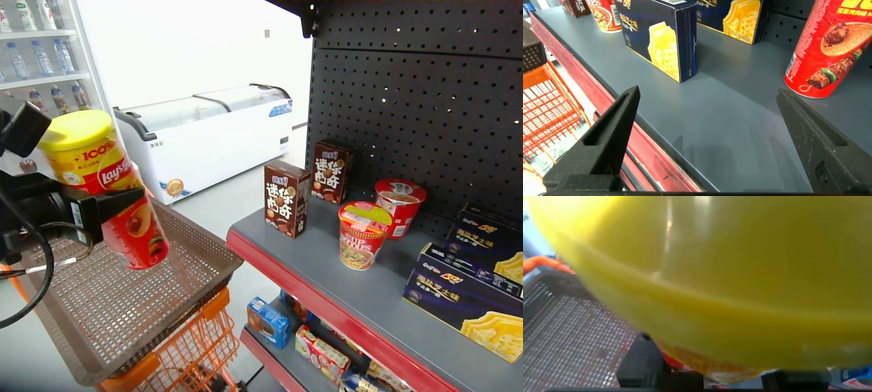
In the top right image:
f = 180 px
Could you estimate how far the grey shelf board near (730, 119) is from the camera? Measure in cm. Somewhere near 23.1 cm.
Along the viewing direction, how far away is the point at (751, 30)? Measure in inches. The point at (751, 30) sits about 14.2 in away.
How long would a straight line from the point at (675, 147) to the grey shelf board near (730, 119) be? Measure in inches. roughly 3.1 in
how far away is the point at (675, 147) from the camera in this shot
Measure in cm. Its depth is about 20.5 cm.
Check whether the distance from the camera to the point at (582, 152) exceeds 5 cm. Yes.
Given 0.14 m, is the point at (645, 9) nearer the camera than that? No.
